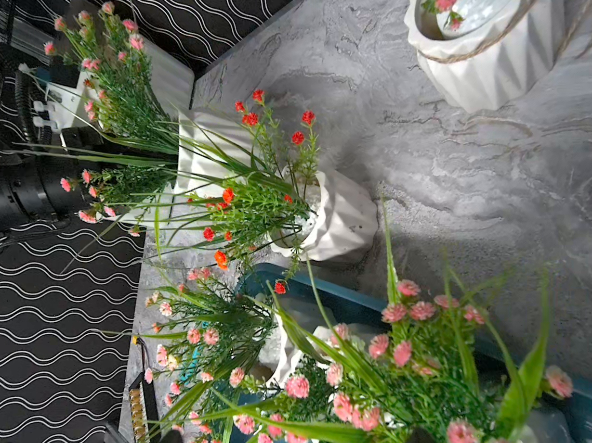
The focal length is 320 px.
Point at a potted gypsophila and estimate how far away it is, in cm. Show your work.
Position in the image: (486, 32)
Opposite edges: (414, 47), (558, 47)
Apparent span = 558 - 414 = 144 px
Real span ≈ 9.9 cm
Distance from the camera = focal length · real span / apparent span = 320 · 9.9 / 144 = 22.0 cm
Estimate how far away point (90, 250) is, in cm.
70.4
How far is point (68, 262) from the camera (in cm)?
67.7
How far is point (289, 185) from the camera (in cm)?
25.3
